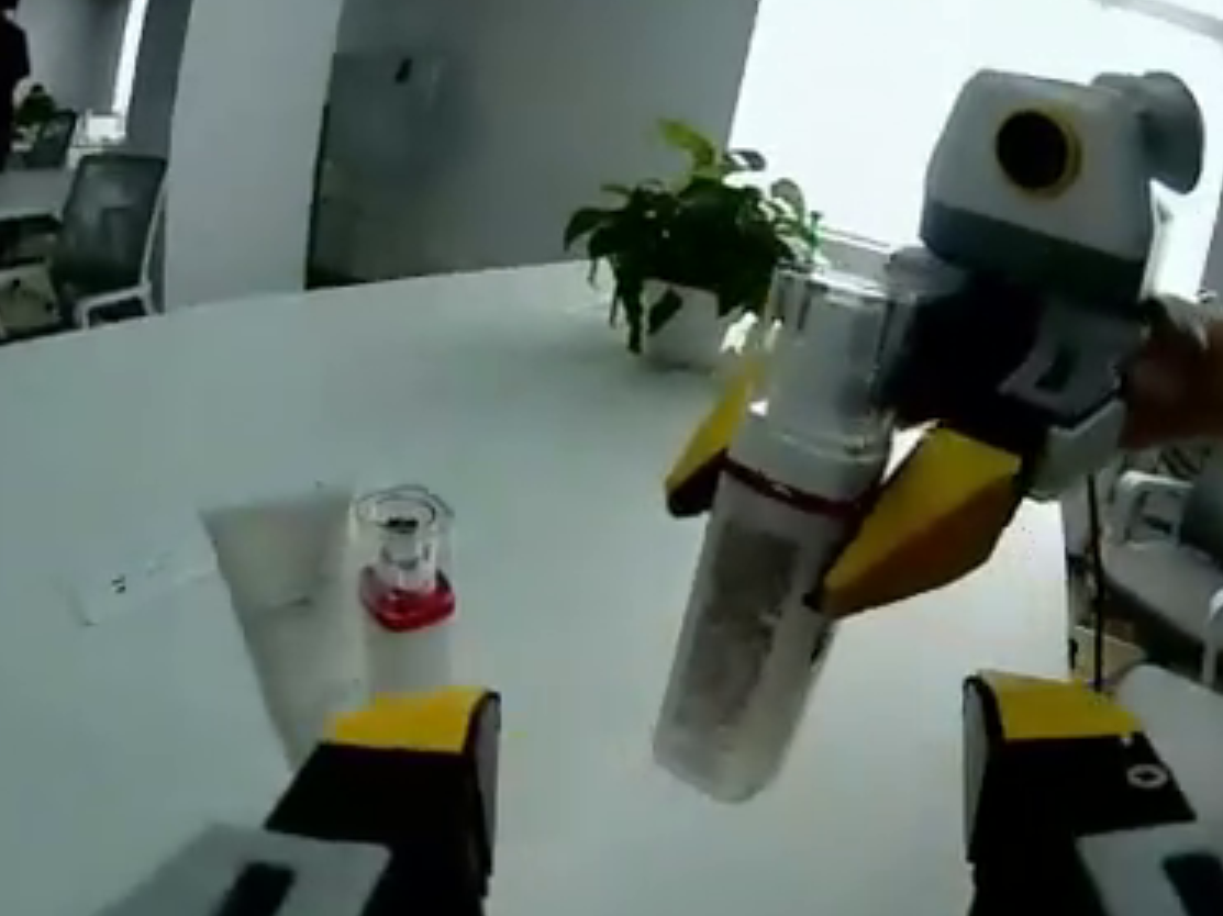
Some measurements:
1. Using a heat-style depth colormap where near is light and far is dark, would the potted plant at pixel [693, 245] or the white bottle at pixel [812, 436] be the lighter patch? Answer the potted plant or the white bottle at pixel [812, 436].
the white bottle
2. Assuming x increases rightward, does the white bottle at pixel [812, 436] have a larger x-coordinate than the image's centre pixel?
yes
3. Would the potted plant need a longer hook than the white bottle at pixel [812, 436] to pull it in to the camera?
yes
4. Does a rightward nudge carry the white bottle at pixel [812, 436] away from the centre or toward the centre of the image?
away from the centre
